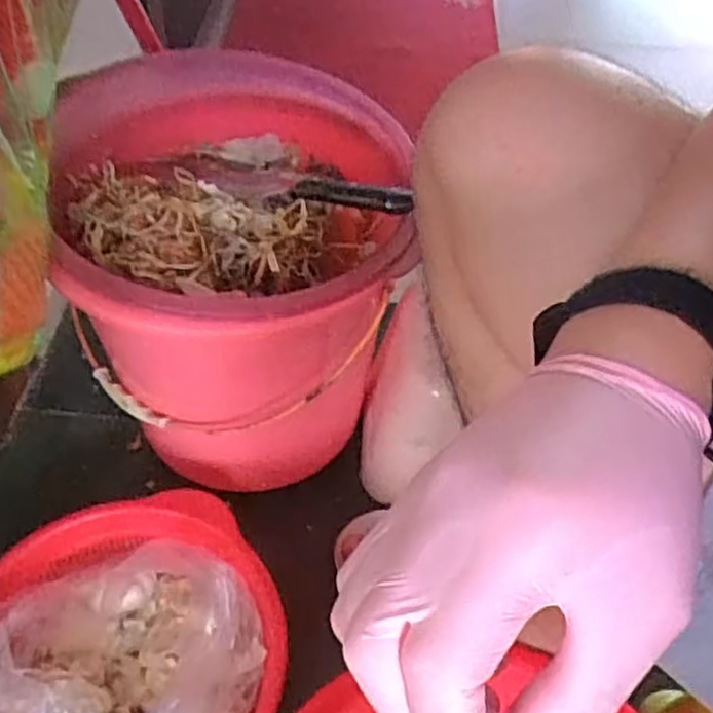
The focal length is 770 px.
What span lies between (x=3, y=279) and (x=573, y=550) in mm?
351

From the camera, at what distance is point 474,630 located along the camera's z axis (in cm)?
18.8

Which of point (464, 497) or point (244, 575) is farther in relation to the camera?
point (244, 575)

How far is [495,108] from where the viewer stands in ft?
1.310

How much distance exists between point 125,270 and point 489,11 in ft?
5.971

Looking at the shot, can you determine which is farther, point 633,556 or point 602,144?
point 602,144

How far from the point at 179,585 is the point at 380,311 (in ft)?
1.033

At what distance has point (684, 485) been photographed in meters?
0.221

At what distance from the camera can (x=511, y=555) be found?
0.191 m

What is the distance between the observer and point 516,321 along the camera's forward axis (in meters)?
0.449

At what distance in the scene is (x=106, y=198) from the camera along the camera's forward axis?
646mm

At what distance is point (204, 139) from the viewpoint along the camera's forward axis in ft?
2.743

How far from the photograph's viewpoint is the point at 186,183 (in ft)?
2.063

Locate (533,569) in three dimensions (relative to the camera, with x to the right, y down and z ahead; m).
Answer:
(0.044, 0.053, 0.191)

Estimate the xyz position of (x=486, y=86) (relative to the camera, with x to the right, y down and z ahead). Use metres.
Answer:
(0.070, -0.144, 0.408)

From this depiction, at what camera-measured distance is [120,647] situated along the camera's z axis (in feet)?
2.270

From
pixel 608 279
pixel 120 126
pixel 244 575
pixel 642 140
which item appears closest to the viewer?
pixel 608 279

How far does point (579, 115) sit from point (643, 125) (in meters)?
0.032

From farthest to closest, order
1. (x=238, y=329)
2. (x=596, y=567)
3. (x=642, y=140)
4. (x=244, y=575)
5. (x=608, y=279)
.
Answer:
(x=244, y=575) > (x=238, y=329) > (x=642, y=140) > (x=608, y=279) > (x=596, y=567)

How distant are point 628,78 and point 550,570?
0.315 metres

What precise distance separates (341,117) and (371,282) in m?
0.234

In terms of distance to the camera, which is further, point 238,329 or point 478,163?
point 238,329

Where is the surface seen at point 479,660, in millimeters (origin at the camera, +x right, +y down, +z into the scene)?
(30, 74, 187)
